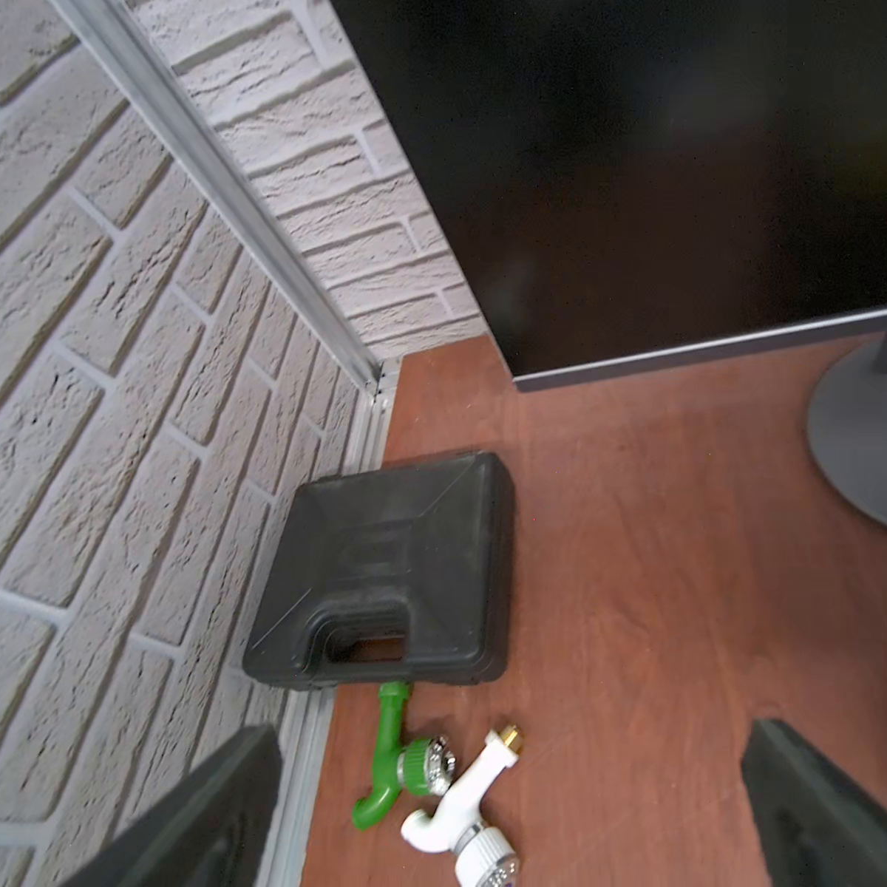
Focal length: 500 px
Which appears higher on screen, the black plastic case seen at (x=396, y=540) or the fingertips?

In the picture, the black plastic case seen at (x=396, y=540) appears higher than the fingertips.

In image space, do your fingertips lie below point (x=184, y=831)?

No.

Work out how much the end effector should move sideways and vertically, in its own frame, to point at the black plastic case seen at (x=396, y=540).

Move the gripper 107 mm left and 179 mm down.

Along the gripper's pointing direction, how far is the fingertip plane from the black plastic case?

Looks like 298 mm.

